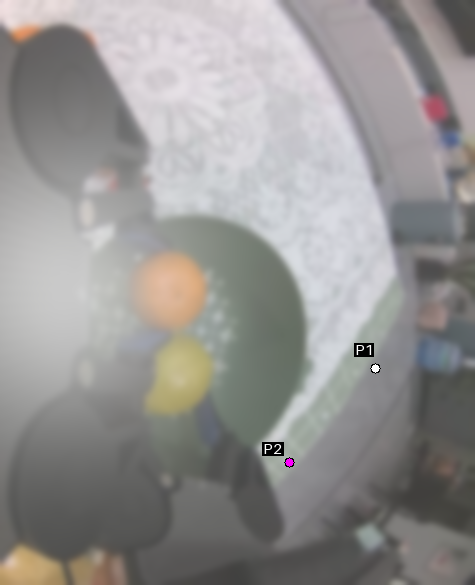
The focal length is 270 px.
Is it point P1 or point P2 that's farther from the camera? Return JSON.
{"estimate": "point P1"}
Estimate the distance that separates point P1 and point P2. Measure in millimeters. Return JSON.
{"estimate_mm": 1291}
